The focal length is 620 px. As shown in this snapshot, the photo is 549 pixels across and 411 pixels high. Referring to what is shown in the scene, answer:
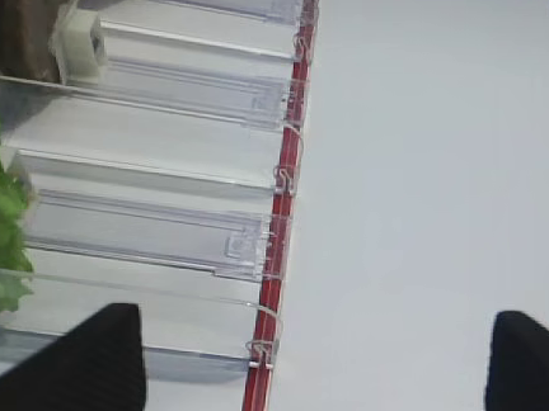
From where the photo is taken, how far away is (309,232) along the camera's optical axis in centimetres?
34.3

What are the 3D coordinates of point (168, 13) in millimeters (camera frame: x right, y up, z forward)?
(-73, 134, 442)

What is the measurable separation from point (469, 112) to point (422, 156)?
0.190 ft

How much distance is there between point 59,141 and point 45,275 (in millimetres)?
90

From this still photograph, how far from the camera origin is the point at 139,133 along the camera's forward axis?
1.227 ft

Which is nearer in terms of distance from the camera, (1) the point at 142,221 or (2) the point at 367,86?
(1) the point at 142,221

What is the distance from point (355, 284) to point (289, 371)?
0.06 metres

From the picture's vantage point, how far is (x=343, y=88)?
1.361 feet

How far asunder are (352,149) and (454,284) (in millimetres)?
106

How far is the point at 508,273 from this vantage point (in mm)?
338

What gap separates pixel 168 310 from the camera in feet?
1.01

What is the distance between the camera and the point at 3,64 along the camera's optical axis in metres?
0.34

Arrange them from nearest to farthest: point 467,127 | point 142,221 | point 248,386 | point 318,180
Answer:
point 248,386 < point 142,221 < point 318,180 < point 467,127

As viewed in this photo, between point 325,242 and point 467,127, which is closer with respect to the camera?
point 325,242

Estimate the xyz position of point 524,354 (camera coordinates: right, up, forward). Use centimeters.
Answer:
(4.1, -2.5, 10.0)

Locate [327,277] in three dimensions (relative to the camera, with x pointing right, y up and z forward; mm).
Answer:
(28, -38, 327)

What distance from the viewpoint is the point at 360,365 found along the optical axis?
29.9cm

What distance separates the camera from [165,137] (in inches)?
14.75

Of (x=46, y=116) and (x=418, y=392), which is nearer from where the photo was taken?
(x=418, y=392)

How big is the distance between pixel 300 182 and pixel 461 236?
0.10 meters

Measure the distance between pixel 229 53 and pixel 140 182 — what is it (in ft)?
0.40

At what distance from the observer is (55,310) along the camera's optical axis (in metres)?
0.30

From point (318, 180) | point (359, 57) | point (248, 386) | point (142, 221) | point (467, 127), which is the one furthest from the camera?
point (359, 57)
